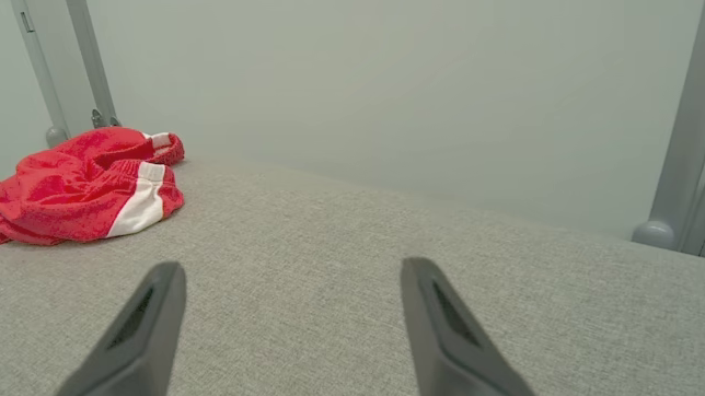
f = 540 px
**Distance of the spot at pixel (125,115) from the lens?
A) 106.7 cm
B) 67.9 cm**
A

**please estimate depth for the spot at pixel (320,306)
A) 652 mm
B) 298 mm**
B

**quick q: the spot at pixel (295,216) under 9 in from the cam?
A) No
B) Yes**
A

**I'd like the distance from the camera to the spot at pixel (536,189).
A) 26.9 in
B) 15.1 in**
A

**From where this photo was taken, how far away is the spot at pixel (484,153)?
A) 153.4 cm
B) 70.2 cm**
B

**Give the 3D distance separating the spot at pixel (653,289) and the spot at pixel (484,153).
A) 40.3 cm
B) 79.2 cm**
A

